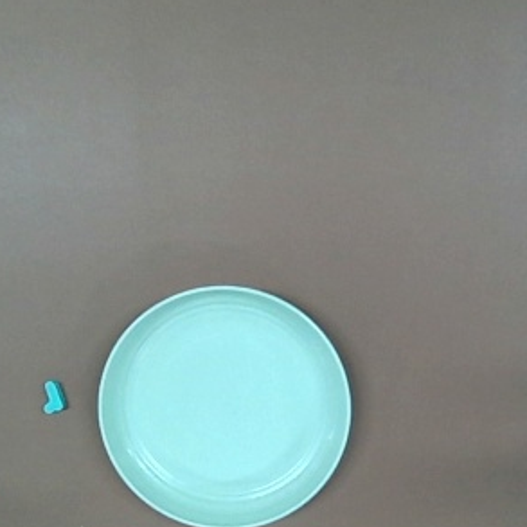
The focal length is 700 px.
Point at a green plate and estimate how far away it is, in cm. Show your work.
Location: (225, 409)
Edges: (98, 408), (351, 408)
Span in pixels = 351 - 98 = 253 px
Actual span ≈ 20.0 cm
Distance = focal length × actual span / span in pixels = 700 × 20.0 / 253 = 55.3 cm
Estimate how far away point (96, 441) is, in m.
0.580
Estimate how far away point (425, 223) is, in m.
0.550
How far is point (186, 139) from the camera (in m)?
0.538
